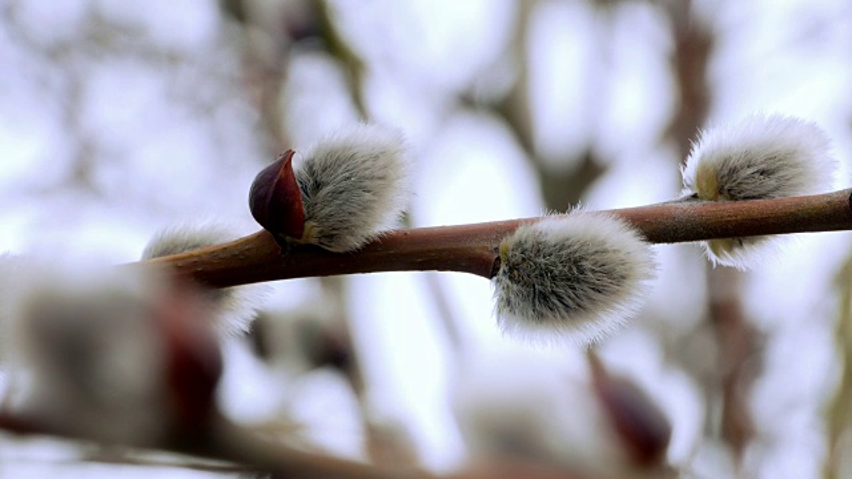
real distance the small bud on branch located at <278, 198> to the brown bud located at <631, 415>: 3 centimeters.
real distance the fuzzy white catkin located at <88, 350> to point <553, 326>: 4 centimeters.
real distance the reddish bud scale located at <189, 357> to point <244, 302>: 4 centimeters.
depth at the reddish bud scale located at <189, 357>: 8 centimeters.
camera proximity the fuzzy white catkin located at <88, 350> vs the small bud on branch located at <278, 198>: The fuzzy white catkin.
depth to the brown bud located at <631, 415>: 10 centimeters.
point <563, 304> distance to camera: 11 centimeters.
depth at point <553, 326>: 11 centimeters.
